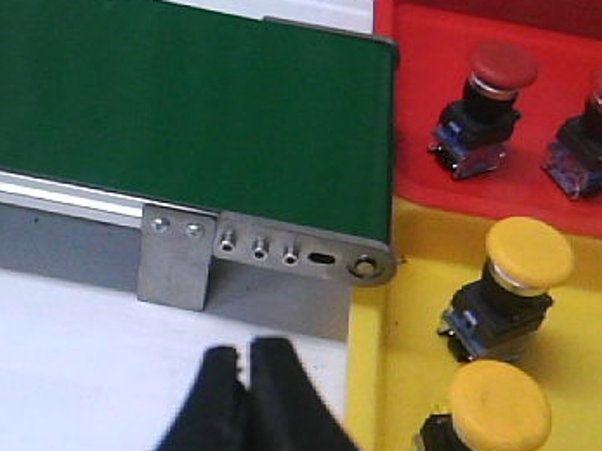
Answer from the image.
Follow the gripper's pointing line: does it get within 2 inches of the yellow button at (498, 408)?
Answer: No.
